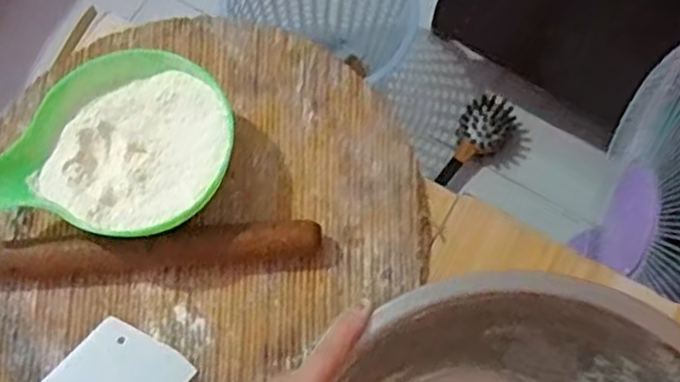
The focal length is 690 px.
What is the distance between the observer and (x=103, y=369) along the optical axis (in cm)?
49.7

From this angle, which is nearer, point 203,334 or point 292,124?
point 203,334

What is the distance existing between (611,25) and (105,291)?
0.674 m

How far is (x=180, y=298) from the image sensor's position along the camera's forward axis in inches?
20.49

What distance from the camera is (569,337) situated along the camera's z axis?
0.455 m

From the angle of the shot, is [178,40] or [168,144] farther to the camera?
[178,40]

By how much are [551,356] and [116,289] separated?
0.325 metres

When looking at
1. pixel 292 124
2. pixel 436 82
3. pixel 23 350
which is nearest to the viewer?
pixel 23 350

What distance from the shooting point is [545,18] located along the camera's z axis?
906 mm

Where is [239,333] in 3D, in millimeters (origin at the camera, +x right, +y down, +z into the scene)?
(-76, 109, 512)

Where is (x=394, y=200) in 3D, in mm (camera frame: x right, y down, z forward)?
(43, 9, 553)

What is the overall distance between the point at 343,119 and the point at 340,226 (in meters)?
0.094

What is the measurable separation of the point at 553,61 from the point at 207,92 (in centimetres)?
57.1

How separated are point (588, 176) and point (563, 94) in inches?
8.02

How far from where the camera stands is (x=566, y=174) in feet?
3.676

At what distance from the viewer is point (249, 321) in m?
0.515

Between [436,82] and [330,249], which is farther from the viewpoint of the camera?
[436,82]

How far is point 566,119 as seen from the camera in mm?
986

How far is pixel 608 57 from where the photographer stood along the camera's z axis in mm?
884

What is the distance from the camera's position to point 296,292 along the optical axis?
524 mm

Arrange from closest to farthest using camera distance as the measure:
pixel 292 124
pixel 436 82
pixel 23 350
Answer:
pixel 23 350
pixel 292 124
pixel 436 82

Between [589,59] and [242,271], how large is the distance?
58.8 centimetres

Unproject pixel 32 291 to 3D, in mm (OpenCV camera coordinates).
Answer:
(-238, 79, 520)
